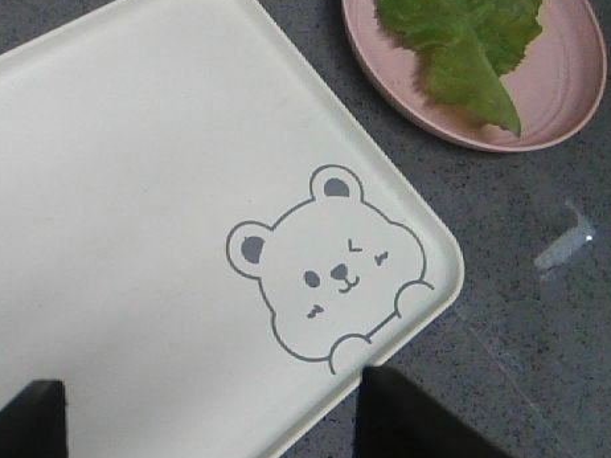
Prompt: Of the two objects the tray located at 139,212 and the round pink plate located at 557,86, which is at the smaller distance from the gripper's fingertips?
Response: The tray.

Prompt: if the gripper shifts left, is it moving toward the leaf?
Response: No.

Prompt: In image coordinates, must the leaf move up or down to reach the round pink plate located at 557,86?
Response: Down.

